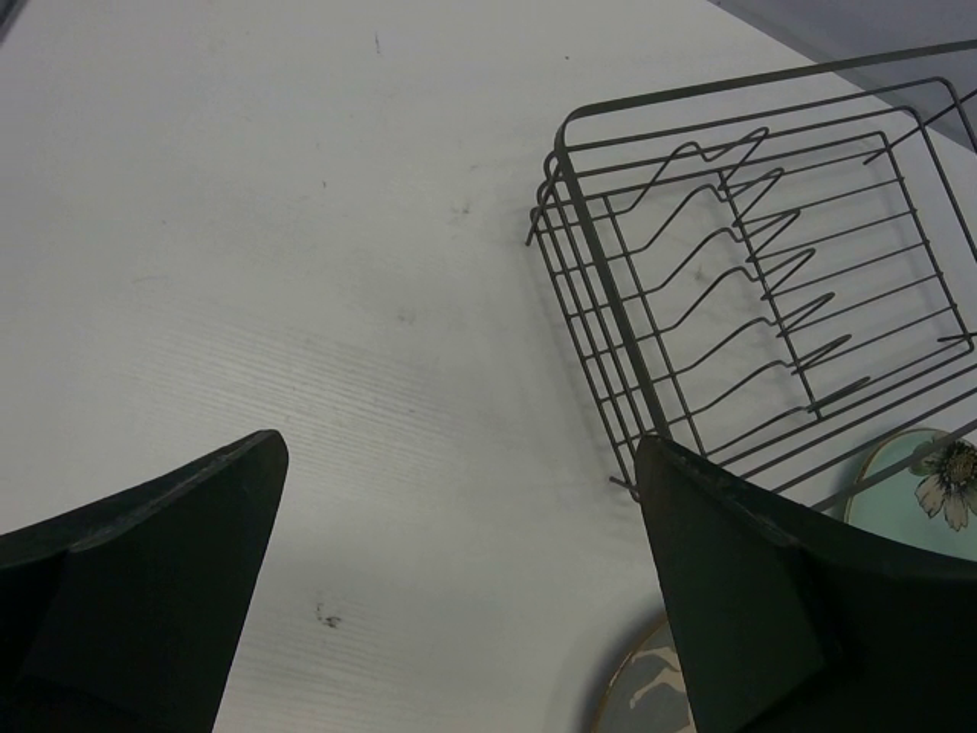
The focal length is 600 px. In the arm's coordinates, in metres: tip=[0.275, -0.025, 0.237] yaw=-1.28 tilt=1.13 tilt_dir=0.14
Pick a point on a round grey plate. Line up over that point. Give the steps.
Round grey plate: pixel (643, 701)
Spot straight below the gripper: (355, 483)
Offset right in the picture ≈ 0.190 m
Offset up in the picture ≈ -0.135 m
Picture right, in the arm's axes = (cos(yaw), sin(yaw)) = (cos(-1.28), sin(-1.28)) = (0.287, -0.958)
Picture up, in the arm's axes = (-sin(yaw), cos(yaw)) = (0.958, 0.287)
Move = offset right × picture right + offset up × picture up = 0.190 × (0.287, -0.958) + (-0.135) × (0.958, 0.287) = (-0.075, -0.221) m
Goal = tip + move = (0.275, -0.025) + (-0.075, -0.221) = (0.200, -0.246) m
Length of the move = √((-0.075)² + (-0.221)²) = 0.233 m
Already lined up (within 0.02 m)? 0.233 ≥ 0.02, so no
